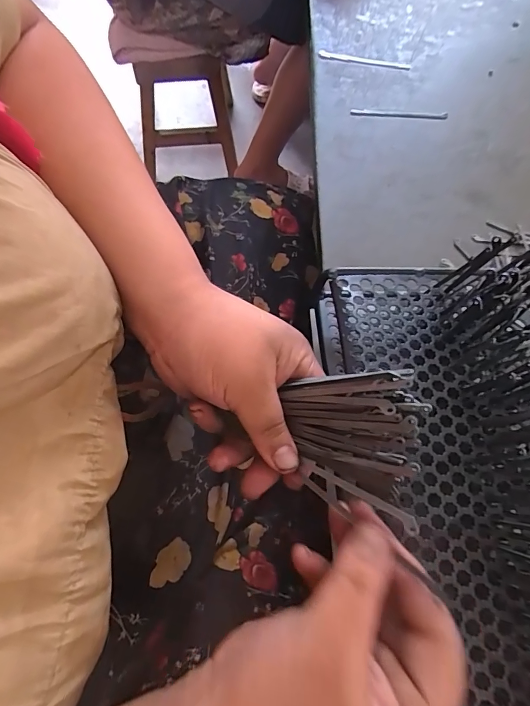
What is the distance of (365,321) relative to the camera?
0.930 ft

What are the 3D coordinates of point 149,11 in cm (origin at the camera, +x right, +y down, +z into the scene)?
(-19.9, -57.5, 64.3)

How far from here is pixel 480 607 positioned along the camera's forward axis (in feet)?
0.733

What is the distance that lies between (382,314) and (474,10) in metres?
0.544

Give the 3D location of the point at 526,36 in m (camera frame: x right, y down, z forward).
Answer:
(0.334, -0.409, 0.537)

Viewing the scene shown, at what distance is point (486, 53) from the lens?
0.518m

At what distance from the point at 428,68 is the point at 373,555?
573mm

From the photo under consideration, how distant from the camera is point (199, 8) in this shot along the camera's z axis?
0.635m

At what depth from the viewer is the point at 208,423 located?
23.6cm

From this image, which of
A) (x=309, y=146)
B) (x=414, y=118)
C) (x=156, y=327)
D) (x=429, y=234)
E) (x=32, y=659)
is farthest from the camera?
(x=309, y=146)

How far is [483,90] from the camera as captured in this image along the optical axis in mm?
500

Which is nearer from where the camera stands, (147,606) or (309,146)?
(147,606)

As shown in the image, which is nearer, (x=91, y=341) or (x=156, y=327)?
(x=91, y=341)

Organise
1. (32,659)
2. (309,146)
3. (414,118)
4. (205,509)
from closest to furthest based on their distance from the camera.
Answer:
(32,659) → (205,509) → (414,118) → (309,146)

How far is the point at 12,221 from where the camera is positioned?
0.152 m

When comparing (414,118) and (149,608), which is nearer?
(149,608)

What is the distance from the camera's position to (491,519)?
241 mm

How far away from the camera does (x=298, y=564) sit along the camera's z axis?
204mm

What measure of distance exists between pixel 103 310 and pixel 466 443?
0.235 metres

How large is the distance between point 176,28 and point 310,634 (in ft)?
2.871

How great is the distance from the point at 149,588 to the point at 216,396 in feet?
0.555

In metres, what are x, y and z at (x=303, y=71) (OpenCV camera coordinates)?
(0.075, -0.595, 0.837)

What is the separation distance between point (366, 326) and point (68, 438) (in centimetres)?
20.5
